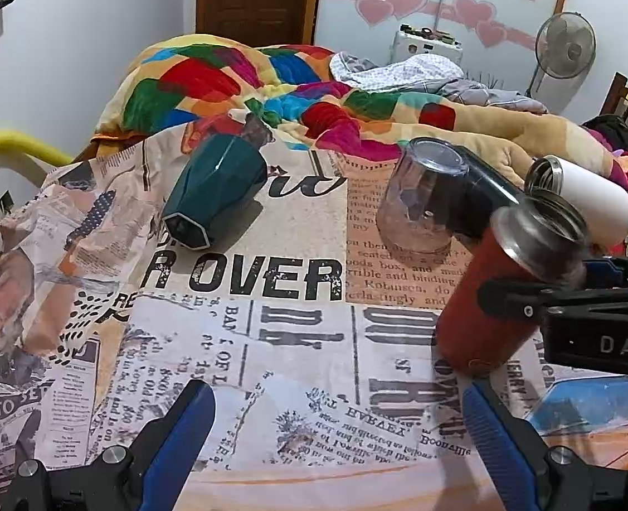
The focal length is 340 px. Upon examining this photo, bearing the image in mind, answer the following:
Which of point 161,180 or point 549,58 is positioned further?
point 549,58

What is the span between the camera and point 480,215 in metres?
0.287

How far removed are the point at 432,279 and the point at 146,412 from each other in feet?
0.785

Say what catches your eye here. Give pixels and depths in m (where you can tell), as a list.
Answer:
- dark green cup (214,192): 0.260 m
- red cup (478,328): 0.182 m
- clear glass (418,200)
- newspaper-print tablecloth (282,379): 0.209 m
- colourful quilt (253,77): 0.768 m

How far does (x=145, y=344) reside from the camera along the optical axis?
0.220 metres

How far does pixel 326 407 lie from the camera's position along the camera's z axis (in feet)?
0.644

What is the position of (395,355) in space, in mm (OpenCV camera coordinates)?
(55, 68, 223)

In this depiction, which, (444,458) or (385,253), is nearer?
(444,458)

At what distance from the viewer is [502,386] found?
0.677ft

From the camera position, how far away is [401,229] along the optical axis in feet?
0.951

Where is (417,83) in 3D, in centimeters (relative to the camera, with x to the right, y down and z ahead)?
(26.3, -46.6, 80.5)

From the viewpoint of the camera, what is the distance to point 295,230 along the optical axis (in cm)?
30.8

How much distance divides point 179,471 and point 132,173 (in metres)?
0.593

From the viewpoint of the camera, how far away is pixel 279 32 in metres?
2.258

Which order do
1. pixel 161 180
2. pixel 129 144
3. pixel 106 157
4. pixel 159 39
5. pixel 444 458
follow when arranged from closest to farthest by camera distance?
pixel 444 458 < pixel 161 180 < pixel 106 157 < pixel 129 144 < pixel 159 39

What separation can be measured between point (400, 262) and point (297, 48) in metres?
0.963

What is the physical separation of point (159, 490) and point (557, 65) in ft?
6.854

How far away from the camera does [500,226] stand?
0.155 meters
